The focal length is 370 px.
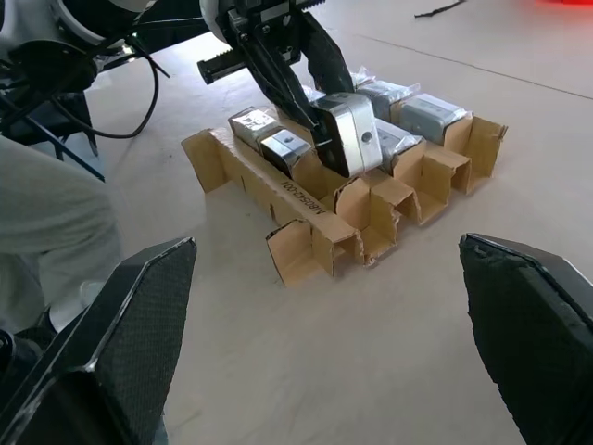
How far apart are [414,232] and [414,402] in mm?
109

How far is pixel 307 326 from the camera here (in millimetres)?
200

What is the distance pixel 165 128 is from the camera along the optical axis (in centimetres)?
43.5

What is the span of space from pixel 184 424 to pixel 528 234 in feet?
0.70

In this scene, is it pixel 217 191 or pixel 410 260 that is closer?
pixel 410 260

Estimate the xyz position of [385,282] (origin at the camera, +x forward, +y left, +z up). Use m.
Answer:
(0.212, -0.054, -0.035)

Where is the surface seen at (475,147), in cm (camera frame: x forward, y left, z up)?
(25.0, -12.6, 5.0)

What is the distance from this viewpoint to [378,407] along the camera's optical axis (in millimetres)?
162

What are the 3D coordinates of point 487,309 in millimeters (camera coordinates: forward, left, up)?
(86, -46, -21)

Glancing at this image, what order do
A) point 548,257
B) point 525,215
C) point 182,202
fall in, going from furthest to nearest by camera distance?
1. point 182,202
2. point 525,215
3. point 548,257

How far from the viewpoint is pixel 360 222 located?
9.04 inches

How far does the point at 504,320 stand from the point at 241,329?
15.5cm

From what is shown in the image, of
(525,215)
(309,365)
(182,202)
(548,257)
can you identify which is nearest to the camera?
(548,257)

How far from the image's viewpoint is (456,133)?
0.24 metres

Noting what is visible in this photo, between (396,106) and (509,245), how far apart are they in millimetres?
213

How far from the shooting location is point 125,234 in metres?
0.31

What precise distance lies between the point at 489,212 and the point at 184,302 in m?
0.21

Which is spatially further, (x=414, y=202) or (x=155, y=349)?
(x=414, y=202)

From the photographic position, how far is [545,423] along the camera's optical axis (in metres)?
0.07

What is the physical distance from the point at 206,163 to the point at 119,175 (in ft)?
0.41

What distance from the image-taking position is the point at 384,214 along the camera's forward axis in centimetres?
21.9

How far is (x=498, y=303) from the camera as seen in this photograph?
0.08 m

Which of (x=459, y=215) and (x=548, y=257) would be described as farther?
(x=459, y=215)
